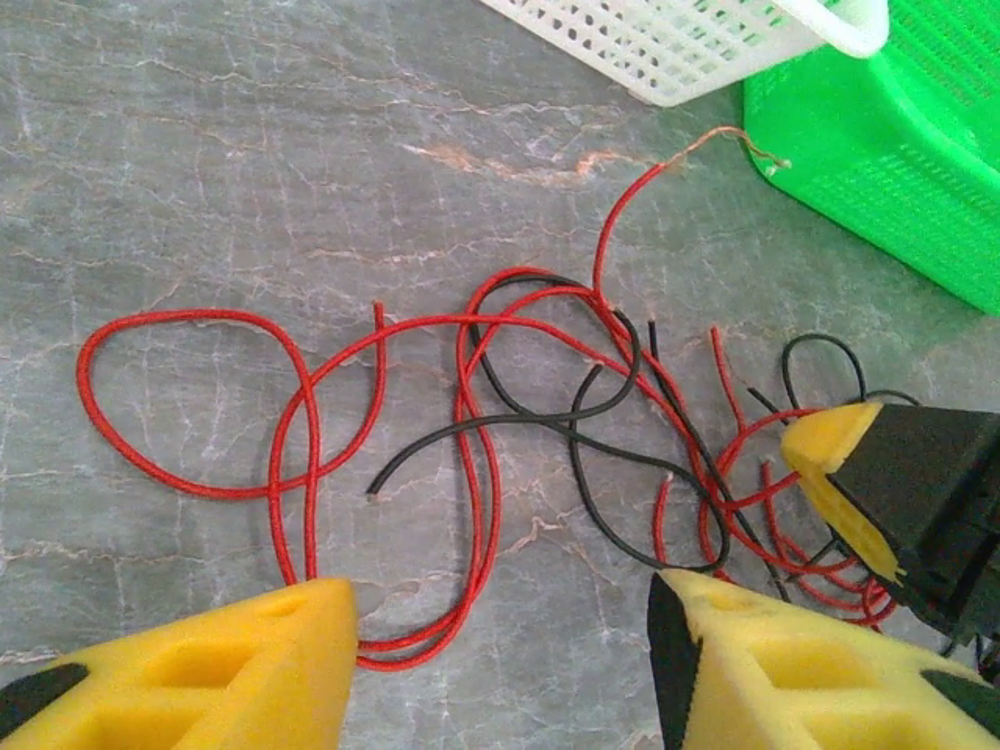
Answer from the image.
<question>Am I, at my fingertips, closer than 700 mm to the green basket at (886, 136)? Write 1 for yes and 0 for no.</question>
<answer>1</answer>
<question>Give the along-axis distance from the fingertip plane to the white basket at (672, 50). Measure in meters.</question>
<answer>about 0.264 m</answer>
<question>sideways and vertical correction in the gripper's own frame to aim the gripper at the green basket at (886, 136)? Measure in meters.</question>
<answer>0.190 m right, 0.048 m up</answer>
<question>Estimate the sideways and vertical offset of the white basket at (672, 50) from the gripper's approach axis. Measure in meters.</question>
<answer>0.081 m right, 0.085 m up</answer>
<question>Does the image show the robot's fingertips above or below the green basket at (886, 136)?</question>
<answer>below</answer>
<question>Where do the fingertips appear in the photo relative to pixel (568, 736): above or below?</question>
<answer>above</answer>
